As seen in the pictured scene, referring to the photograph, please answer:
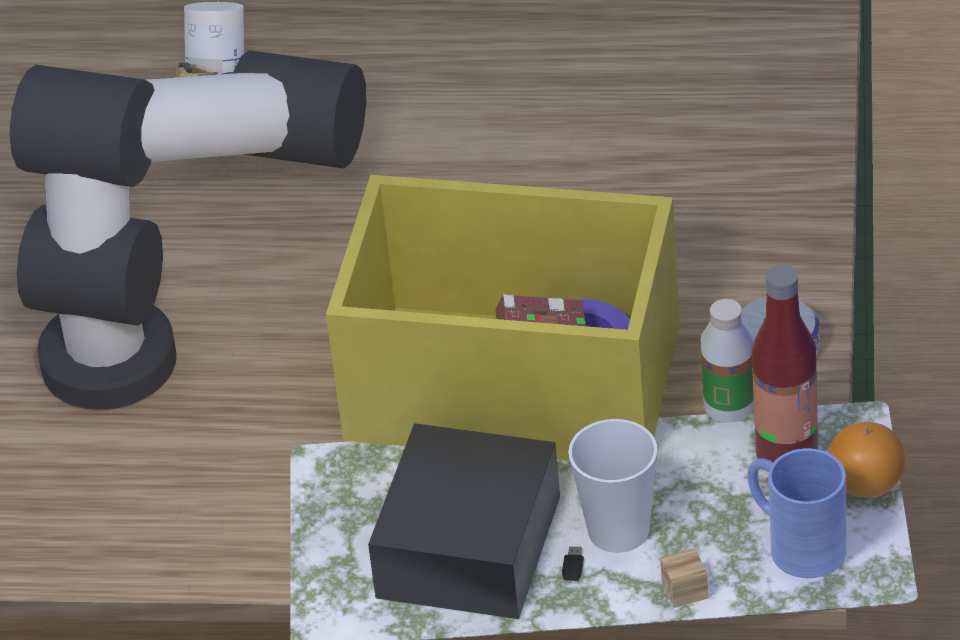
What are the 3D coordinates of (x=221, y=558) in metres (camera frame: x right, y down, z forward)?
(-0.245, 0.226, 3.775)

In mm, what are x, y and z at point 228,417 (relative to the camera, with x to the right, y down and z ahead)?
(-247, 96, 3913)

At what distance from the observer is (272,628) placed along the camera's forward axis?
464.6cm

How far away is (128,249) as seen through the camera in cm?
382.8

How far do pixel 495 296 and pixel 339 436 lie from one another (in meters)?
0.22

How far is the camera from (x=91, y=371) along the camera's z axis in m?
3.92

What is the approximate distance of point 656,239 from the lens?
3.80 m

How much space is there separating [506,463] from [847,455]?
32.0 cm

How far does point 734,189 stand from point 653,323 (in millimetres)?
358

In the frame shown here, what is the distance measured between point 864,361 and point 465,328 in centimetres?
114.9

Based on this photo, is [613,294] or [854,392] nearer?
[613,294]

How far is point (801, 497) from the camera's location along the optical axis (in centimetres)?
372.2

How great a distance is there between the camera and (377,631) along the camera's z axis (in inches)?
145.33

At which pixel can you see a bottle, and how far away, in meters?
[784, 372], 3.706 meters

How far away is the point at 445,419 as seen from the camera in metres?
3.83

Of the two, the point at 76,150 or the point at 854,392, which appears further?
the point at 854,392

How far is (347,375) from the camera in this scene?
3.81 meters

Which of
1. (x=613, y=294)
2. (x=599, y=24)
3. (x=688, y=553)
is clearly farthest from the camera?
(x=599, y=24)
